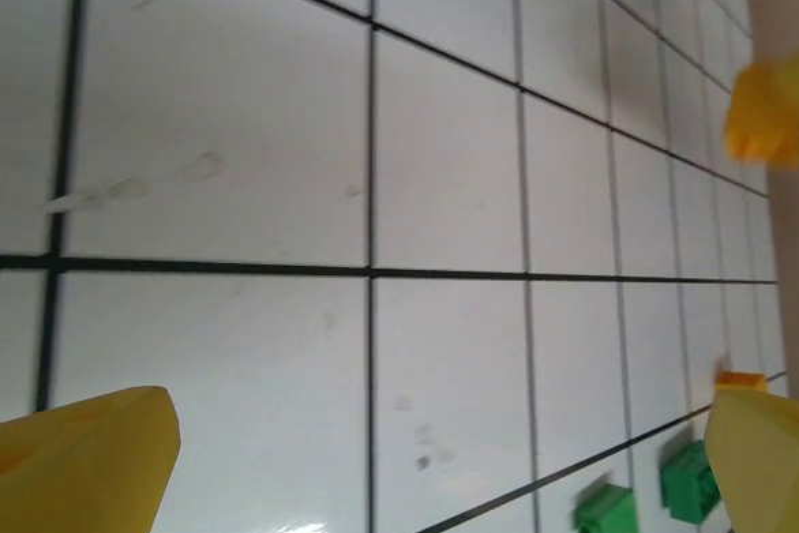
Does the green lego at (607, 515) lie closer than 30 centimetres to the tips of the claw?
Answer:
yes
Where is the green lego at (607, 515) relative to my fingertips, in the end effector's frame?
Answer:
right: 8.7 centimetres, down: 18.6 centimetres and forward: 10.9 centimetres
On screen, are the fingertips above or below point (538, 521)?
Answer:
above
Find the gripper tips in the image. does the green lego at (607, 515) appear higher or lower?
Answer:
lower
